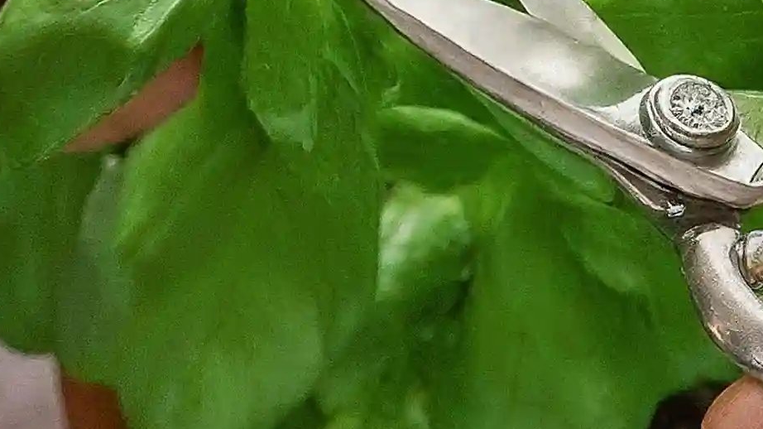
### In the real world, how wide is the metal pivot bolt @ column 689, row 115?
I'd say 0.6 inches.

